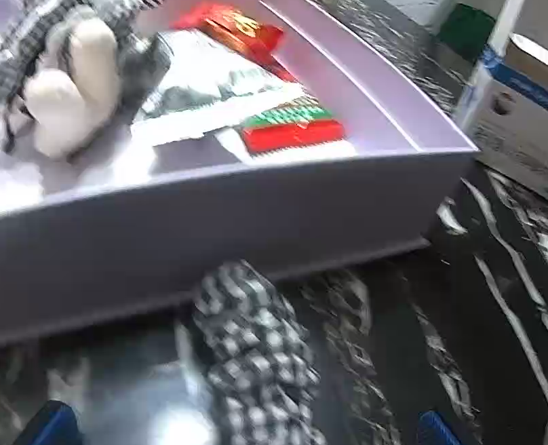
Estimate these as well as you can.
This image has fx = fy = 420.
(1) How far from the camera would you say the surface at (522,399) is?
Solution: 14.4 centimetres
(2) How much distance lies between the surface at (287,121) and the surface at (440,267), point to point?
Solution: 10.6 centimetres
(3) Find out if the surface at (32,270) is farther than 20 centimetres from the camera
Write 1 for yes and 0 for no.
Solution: 0
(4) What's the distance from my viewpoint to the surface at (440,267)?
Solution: 18.5 centimetres
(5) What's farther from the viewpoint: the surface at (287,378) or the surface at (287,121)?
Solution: the surface at (287,121)
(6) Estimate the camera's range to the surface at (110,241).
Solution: 10.9 centimetres
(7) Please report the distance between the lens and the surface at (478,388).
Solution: 14.5 centimetres
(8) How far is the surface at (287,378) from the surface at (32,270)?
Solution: 7.8 centimetres
